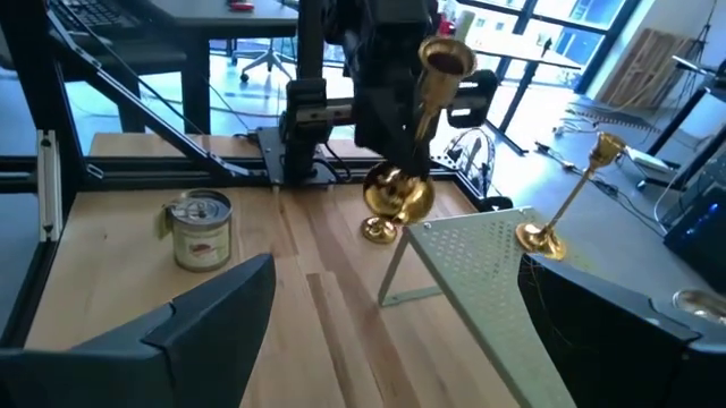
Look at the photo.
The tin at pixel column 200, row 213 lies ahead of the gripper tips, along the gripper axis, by 347 mm.
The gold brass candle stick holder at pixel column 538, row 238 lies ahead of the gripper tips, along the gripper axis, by 326 mm.
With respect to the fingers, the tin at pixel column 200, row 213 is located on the left.
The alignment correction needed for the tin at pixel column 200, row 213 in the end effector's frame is 234 mm to the left and 125 mm down.
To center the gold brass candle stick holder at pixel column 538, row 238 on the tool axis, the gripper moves 203 mm to the right and 150 mm down.
